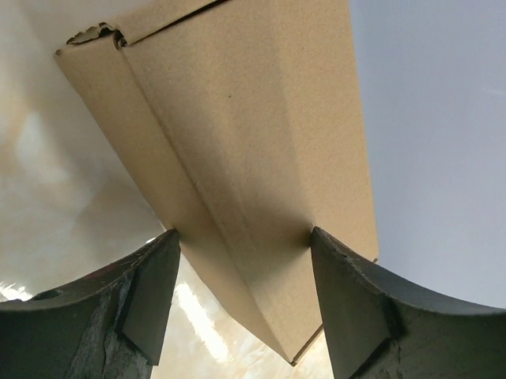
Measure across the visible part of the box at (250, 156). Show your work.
Real size ≈ 10.6 cm
Edge pixels: (158, 216), (358, 87)
Size in the image = √((358 − 158)² + (216 − 87)²) = 238 px
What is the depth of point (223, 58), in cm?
9.0
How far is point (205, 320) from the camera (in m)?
0.191
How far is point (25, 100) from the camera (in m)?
0.104
